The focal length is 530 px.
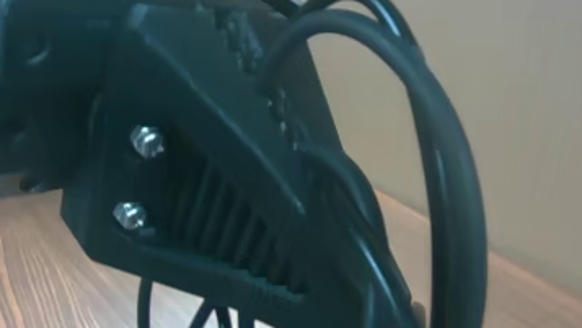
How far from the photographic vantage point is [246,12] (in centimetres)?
12.9

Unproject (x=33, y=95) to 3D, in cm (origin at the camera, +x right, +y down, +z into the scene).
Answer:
(-5.6, -1.5, 11.5)

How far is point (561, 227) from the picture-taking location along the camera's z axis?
26.91 inches

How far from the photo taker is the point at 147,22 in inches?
4.26

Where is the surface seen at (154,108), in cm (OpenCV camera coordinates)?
(-2.9, -1.2, 11.3)

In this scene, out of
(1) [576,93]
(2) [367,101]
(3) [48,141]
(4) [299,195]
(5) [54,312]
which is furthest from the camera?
(2) [367,101]

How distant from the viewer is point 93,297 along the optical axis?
0.69 meters

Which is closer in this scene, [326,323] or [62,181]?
[326,323]

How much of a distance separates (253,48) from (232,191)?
34 mm

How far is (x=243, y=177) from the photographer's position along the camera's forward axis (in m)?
0.11

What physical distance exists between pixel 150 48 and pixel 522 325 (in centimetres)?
65.2

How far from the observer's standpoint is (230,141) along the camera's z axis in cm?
10.5

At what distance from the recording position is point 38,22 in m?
0.10

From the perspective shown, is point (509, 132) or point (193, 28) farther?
point (509, 132)

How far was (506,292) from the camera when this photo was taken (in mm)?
689

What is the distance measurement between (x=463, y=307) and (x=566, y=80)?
2.067 ft

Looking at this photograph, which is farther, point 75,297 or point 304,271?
point 75,297

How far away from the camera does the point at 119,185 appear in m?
0.12

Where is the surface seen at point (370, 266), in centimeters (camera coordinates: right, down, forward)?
(1.4, 1.8, 9.4)

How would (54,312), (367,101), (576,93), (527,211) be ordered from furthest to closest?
1. (367,101)
2. (527,211)
3. (54,312)
4. (576,93)

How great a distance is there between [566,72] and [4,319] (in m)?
0.75

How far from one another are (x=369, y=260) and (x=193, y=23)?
0.06 meters

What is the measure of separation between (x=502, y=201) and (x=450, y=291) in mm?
718
